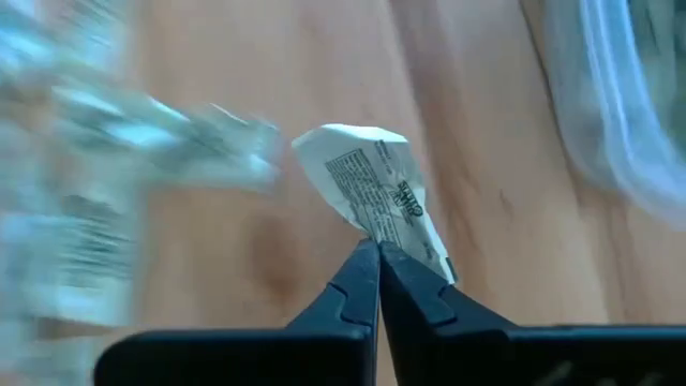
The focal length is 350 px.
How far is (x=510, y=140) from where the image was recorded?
0.394 ft

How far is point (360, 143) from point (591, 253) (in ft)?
0.281

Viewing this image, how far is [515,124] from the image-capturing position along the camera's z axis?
0.120 m

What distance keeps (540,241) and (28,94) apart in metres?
0.209

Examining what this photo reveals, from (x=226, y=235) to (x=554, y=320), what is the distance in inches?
4.67

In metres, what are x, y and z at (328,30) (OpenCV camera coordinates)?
(-0.007, -0.062, 0.131)

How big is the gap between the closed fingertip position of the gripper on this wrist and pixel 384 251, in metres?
0.012

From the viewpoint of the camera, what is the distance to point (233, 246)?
0.428 ft

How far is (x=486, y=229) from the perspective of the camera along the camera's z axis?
4.71 inches

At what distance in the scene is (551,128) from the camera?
0.119m

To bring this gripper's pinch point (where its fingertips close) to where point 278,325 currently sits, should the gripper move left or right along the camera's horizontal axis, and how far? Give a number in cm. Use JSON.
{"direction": "left", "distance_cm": 3.6}

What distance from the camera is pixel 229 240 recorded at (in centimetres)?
13.1

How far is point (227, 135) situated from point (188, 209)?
33 mm

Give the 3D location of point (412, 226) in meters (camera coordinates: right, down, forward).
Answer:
(0.020, 0.010, 0.108)

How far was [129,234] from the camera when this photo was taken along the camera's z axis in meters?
0.130

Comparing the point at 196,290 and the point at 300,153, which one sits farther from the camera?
the point at 196,290

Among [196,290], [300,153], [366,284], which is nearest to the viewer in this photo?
[366,284]

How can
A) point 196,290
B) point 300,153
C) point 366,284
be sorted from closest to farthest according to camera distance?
1. point 366,284
2. point 300,153
3. point 196,290

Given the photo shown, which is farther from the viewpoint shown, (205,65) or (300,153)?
(205,65)

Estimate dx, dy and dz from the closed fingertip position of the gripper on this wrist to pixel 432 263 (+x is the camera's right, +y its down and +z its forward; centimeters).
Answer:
(1.6, 0.3, 0.1)

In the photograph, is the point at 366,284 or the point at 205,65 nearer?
the point at 366,284

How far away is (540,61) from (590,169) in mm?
41

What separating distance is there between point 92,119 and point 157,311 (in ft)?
0.253

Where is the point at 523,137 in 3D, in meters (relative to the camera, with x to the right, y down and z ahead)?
(0.061, -0.019, 0.120)

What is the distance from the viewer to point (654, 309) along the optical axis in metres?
0.111

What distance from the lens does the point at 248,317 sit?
12.8 centimetres

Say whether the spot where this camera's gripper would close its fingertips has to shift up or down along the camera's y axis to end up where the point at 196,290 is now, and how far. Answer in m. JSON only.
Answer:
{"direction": "down", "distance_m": 0.018}
